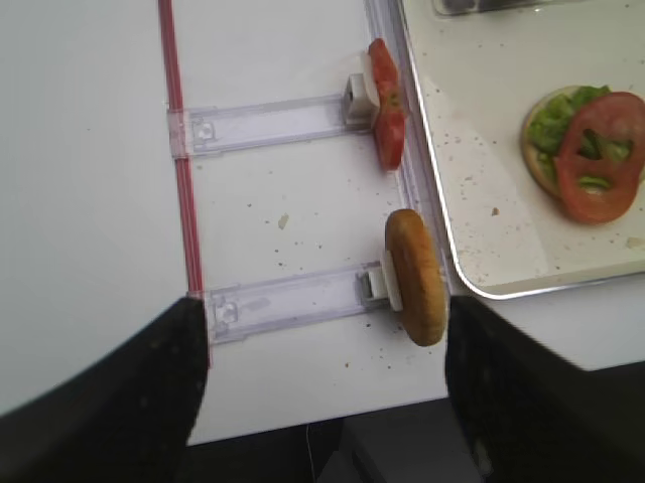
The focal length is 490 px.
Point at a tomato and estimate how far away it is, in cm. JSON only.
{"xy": [615, 116], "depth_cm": 34.8}
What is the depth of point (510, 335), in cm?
9.5
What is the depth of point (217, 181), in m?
0.373
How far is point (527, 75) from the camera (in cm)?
40.2
